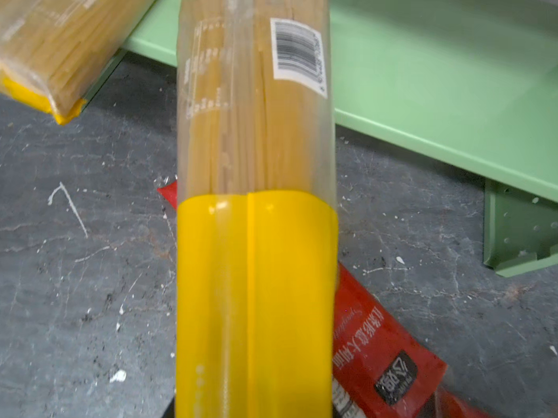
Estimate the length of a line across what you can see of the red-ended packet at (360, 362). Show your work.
Actual span ≈ 7.1 cm
Edges: (340, 384), (398, 324)
Span in the image = √((398 − 340)² + (384 − 324)²) = 83 px
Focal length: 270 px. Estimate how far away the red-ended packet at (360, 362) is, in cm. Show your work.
Distance from the camera = focal length × actual span ÷ span in the image = 270 × 7.1 ÷ 83 = 23.1 cm
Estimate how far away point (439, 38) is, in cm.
20.9
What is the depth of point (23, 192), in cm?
27.7
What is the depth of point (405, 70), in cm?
19.4
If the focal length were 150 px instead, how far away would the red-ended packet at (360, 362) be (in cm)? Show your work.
Distance from the camera = focal length × actual span ÷ span in the image = 150 × 7.1 ÷ 83 = 12.8 cm
